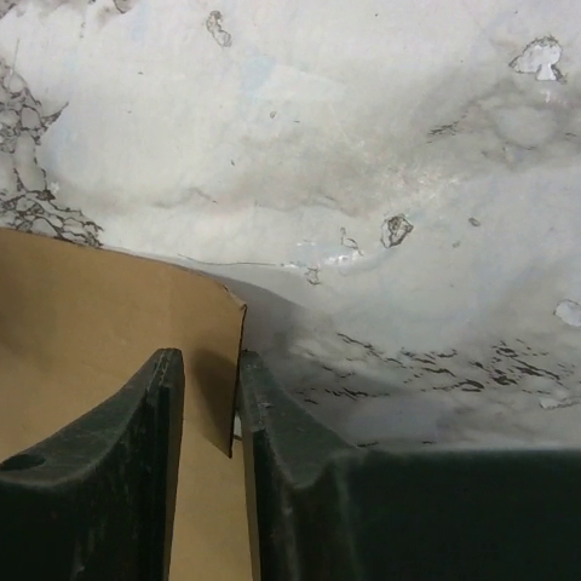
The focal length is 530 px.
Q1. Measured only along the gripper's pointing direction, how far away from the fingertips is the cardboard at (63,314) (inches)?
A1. approx. 1.7 inches

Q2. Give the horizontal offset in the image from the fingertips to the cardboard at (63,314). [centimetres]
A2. left 5.9 centimetres

